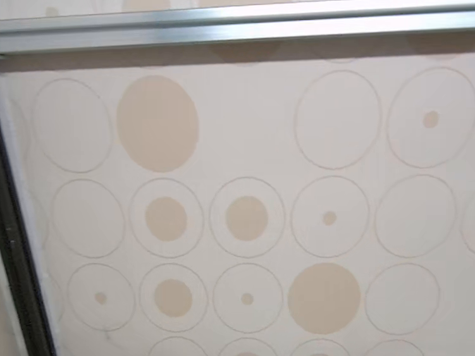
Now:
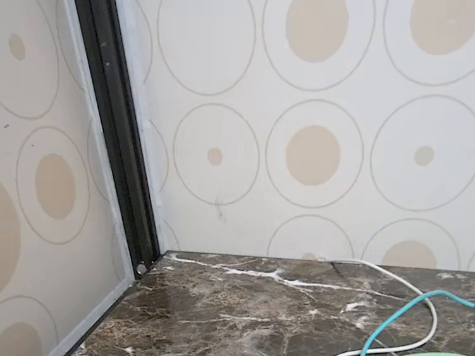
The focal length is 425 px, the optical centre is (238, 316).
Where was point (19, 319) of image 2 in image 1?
out of view
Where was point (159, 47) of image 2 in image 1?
[53, 226]
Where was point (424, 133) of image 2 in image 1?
[245, 285]
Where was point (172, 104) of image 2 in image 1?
[65, 263]
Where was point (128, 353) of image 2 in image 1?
out of view
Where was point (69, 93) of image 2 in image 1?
out of view
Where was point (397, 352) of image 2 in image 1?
out of view
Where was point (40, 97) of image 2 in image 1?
out of view
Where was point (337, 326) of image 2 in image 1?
out of view
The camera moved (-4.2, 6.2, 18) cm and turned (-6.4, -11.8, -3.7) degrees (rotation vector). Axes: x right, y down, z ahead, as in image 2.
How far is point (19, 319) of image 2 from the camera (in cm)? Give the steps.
Match in image 1: out of view, so can't triangulate
Depth ≈ 39.3 cm
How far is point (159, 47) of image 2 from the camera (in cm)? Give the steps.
Match in image 1: (53, 226)
Lens distortion: small, but non-square pixels can throw off triangulation
Depth ≈ 44.4 cm
